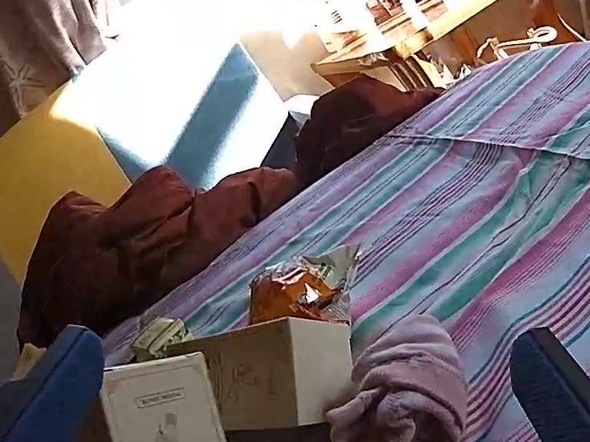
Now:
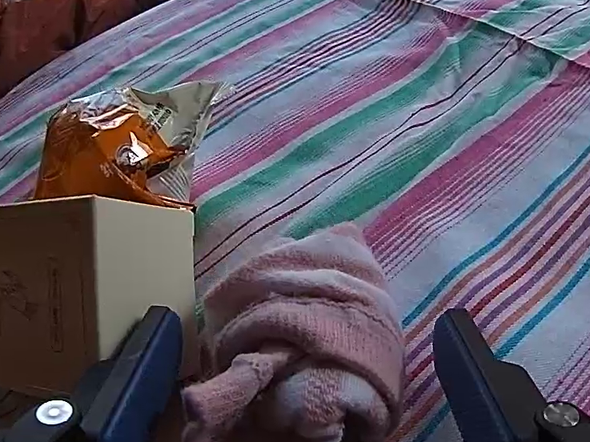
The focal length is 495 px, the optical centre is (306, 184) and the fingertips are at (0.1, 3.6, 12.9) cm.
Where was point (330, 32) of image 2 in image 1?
[442, 185]
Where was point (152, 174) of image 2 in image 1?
[322, 307]
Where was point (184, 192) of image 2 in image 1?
[344, 315]
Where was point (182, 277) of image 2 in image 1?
[344, 363]
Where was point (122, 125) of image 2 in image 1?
[299, 280]
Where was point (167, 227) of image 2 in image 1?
[334, 332]
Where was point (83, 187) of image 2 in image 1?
[281, 315]
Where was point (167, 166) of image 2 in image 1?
[331, 301]
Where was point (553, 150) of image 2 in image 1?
[587, 239]
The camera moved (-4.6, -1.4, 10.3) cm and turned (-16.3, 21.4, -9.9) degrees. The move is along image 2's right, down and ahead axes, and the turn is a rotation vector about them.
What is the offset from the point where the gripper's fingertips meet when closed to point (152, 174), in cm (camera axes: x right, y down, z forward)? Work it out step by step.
Same point in image 1: (322, 307)
Lens distortion: too large to triangulate
Estimated depth ≈ 16.3 cm
Right of the camera = (x − centre x) × depth ÷ focal length = (152 − 306) × 16.3 ÷ 495 = -5.1 cm
Down from the camera = (y − centre y) × depth ÷ focal length = (174 − 184) × 16.3 ÷ 495 = -0.3 cm
Offset = (right, down, depth) − fingertips = (-5.1, -0.3, 16.3) − (0.1, 3.6, 12.9) = (-5.2, -3.9, 3.4) cm
Between the fingers? no
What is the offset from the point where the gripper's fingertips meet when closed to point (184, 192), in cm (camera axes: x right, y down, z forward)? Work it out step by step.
Same point in image 1: (344, 315)
Lens distortion: small
Without the rotation = (344, 315) rotated by (16.3, -21.4, 9.9) degrees = (145, 161)
Parallax in x = 145 − 184 = -39 px
Pixels from centre = 145 − 306 = -161 px
Depth = (focal length × move right − pixels from centre × move ahead) ÷ parallax = (495 × (-4.6) − (-161) × 10.3) ÷ (-39) = (-2277 − (-1658.3)) ÷ (-39) = -618.7 ÷ (-39) = 15.9 cm
Right of the camera = (x − centre x) × depth ÷ focal length = (184 − 306) × 15.9 ÷ 495 = -3.9 cm
Down from the camera = (y − centre y) × depth ÷ focal length = (192 − 184) × 15.9 ÷ 495 = 0.3 cm
Offset = (right, down, depth) − fingertips = (-3.9, 0.3, 15.9) − (0.1, 3.6, 12.9) = (-4.0, -3.3, 3.0) cm
Between the fingers? no
